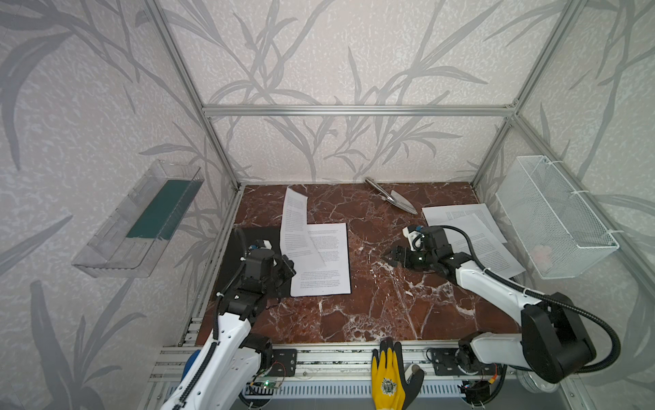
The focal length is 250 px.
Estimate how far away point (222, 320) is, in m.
0.516
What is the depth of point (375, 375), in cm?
72.2
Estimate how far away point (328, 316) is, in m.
0.847
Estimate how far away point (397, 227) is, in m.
1.084
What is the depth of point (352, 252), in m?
0.996
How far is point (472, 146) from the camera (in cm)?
112.9
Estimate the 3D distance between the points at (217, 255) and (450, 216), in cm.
100.5
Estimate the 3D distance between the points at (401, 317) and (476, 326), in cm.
24.6
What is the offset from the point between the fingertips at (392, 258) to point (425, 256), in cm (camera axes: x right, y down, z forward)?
7.9, -3.3, -11.7
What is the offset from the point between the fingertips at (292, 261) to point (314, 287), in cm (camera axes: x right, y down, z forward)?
5.9, 11.0, 8.9
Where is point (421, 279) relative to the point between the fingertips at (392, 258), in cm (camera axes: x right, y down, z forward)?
12.1, 8.9, 5.6
